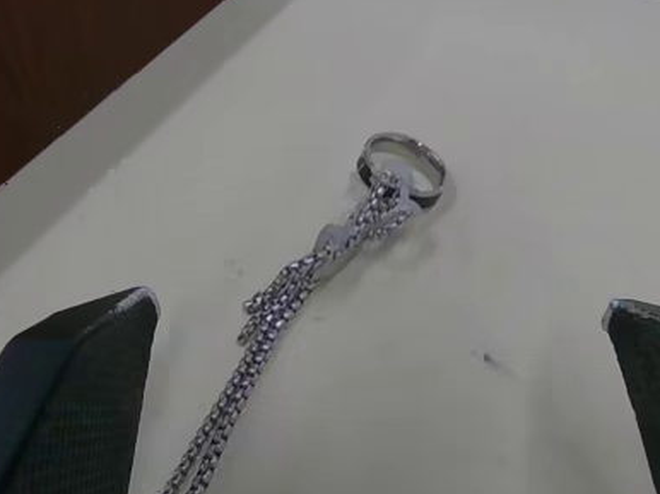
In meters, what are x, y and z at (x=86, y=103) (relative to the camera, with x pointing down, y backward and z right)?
(-0.038, -0.179, -0.065)

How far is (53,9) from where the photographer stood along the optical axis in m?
0.159

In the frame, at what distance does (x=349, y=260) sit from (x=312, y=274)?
10mm

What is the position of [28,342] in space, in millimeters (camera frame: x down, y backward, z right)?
(11, -73, -33)

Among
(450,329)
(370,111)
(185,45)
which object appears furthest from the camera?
(185,45)

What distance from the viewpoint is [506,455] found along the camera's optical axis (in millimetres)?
108

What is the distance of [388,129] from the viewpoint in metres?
0.172

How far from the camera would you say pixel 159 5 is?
0.196 m

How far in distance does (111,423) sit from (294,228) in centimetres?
7.0

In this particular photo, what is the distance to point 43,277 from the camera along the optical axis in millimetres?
135

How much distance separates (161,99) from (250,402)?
0.332ft

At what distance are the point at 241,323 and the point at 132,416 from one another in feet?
0.130

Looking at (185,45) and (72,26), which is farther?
(185,45)

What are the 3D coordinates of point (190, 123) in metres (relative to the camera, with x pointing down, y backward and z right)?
(-0.032, -0.174, -0.036)

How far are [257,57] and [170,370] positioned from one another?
0.113 metres

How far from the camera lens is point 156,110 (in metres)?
0.180

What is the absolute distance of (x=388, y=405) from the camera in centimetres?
11.4

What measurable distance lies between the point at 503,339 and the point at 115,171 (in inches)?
3.85

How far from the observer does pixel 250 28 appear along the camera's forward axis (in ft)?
0.699

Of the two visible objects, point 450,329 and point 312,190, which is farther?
point 312,190

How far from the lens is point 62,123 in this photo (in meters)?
0.172

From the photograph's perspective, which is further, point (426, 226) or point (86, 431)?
point (426, 226)

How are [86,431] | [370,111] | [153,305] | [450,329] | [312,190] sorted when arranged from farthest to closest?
[370,111] > [312,190] > [450,329] > [153,305] > [86,431]
